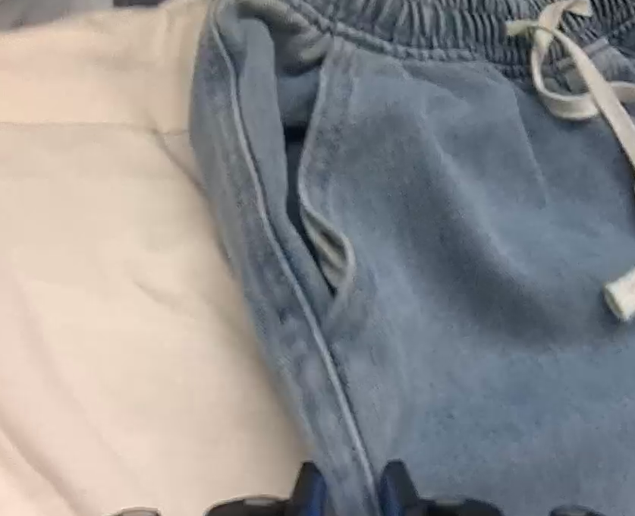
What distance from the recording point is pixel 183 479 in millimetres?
157

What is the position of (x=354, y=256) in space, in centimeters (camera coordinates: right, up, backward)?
(1.1, 0.0, -16.6)

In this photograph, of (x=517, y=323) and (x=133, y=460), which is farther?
(x=517, y=323)

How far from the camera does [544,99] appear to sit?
0.239m

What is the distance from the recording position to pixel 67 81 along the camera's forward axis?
0.629 ft

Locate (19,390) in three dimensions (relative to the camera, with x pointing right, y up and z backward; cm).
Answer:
(-9.1, -3.7, -15.1)

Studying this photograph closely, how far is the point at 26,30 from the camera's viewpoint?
0.193m

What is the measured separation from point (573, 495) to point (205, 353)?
0.430ft

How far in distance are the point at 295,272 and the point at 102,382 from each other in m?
0.069

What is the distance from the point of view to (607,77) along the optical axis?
26.0cm

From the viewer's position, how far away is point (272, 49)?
0.640ft

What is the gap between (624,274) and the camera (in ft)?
0.666

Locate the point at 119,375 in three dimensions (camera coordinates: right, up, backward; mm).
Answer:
(-62, -35, -164)

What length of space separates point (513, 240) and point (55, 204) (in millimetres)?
163

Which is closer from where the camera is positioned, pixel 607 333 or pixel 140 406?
pixel 140 406

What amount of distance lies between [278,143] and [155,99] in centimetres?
6.0

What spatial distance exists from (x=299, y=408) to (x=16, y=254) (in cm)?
10.4

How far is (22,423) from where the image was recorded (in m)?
0.148

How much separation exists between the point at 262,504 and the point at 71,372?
9.1 cm

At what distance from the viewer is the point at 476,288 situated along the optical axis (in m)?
0.188
